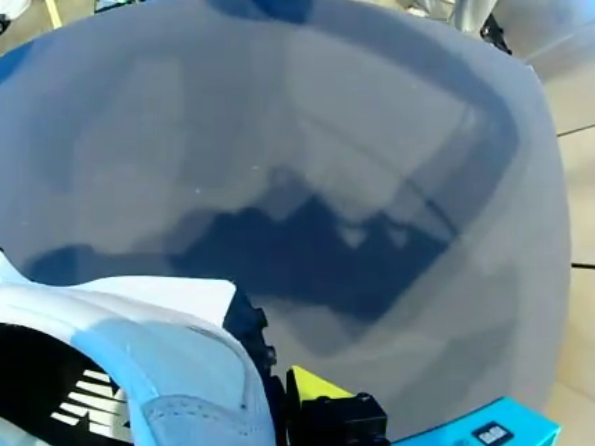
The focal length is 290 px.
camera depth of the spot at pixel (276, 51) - 31.2 cm
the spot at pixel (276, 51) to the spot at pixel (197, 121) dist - 13.0 cm
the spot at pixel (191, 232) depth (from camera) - 27.8 cm
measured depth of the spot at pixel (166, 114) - 28.1 cm
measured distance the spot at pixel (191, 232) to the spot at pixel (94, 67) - 25.9 cm
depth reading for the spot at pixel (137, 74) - 27.8 cm
